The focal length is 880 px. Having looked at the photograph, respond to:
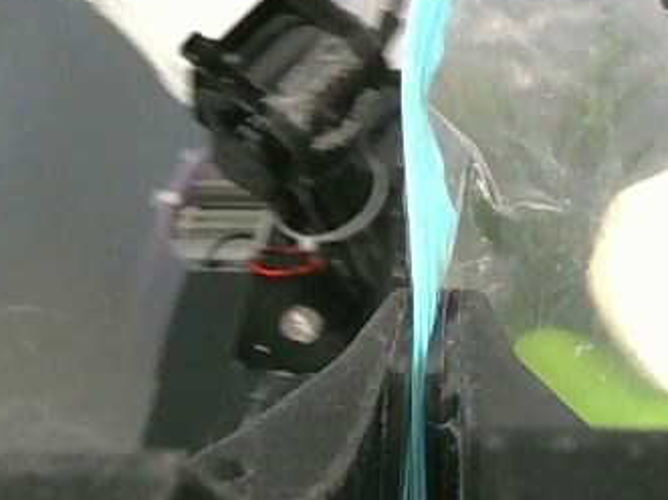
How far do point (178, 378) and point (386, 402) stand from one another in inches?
15.32

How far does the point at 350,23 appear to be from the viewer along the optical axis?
1.258 ft

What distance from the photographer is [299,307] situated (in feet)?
1.534

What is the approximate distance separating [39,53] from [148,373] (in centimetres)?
28.4

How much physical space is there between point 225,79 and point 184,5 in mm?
38

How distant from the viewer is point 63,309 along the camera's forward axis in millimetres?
521

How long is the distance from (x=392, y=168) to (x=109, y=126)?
0.735 ft

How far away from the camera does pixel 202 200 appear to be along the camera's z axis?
531 millimetres

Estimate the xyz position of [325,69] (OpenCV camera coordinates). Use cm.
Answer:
(-0.2, -7.7, 37.6)

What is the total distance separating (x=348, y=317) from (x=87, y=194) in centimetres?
20.0

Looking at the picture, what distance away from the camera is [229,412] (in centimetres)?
45.5

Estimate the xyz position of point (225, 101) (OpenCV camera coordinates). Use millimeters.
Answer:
(-44, -63, 378)

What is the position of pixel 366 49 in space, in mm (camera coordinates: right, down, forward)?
(15, -88, 384)

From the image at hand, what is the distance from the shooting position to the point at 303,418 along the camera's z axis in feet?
0.296

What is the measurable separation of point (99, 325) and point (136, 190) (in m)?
0.090

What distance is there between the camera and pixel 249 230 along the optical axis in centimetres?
50.7

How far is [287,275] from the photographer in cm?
48.0

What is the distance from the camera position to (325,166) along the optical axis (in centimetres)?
39.0
